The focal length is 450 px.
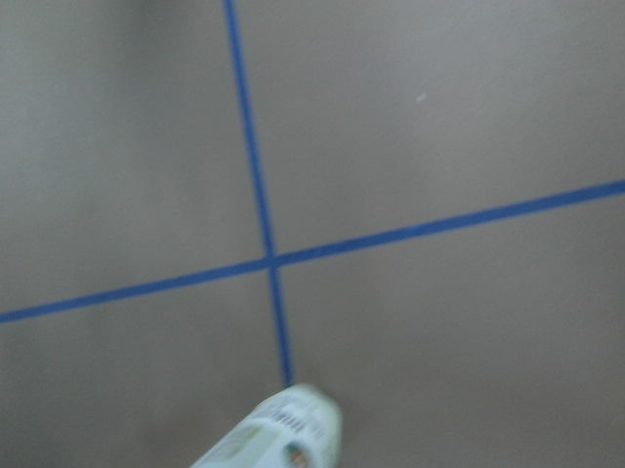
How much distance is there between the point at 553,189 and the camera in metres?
0.352

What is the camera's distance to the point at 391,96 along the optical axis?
381 mm

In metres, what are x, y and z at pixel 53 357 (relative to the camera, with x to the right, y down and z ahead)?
(-0.241, 0.116, 0.417)

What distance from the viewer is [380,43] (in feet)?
1.271

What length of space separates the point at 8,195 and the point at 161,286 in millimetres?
188

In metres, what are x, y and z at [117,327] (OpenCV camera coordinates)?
(-0.177, 0.086, 0.408)

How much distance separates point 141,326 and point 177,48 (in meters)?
0.259

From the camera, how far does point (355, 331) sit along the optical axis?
0.369 meters

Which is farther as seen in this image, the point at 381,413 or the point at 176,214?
the point at 176,214

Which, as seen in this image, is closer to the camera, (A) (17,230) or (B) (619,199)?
(B) (619,199)

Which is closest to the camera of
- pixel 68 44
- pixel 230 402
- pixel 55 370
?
pixel 230 402

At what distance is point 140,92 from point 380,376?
337 millimetres

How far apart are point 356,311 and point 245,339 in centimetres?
9.9

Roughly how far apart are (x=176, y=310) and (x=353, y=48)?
0.911 feet

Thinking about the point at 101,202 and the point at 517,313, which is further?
the point at 101,202

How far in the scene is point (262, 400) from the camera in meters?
0.378

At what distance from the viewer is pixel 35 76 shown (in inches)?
17.65

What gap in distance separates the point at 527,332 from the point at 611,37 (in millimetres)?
243

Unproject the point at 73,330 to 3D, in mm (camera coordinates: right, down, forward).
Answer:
(-221, 90, 415)

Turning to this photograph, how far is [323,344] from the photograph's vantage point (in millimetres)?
373

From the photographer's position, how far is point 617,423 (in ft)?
1.081

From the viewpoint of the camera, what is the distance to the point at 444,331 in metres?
0.357

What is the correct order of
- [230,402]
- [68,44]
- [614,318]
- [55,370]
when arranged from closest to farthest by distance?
[614,318]
[230,402]
[55,370]
[68,44]
